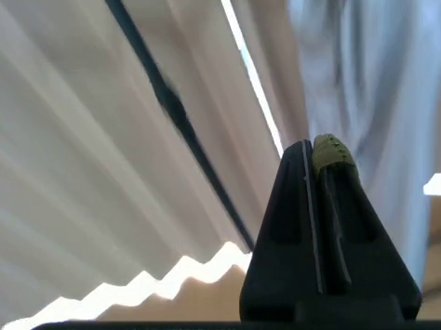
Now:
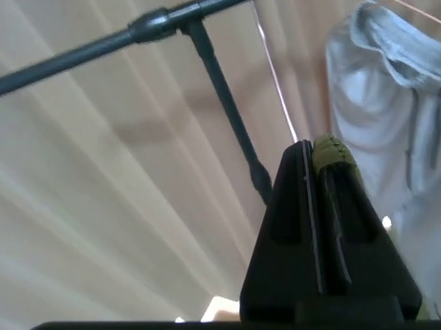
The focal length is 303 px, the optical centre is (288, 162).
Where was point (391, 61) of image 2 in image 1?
out of view
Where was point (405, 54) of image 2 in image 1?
out of view
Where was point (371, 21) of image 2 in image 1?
out of view
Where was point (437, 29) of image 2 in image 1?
out of view
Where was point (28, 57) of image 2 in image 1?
out of view
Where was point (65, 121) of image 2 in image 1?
out of view
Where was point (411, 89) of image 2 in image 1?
out of view
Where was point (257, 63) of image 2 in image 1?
out of view
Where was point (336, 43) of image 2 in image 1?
out of view
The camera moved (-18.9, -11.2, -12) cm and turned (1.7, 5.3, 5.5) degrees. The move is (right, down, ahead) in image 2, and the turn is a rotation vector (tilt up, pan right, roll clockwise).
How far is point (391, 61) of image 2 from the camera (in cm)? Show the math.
Same point in image 1: out of view, so can't triangulate
Estimated depth ≈ 43.0 cm
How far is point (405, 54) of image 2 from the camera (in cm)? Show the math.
Same point in image 1: out of view, so can't triangulate
Estimated depth ≈ 40.5 cm
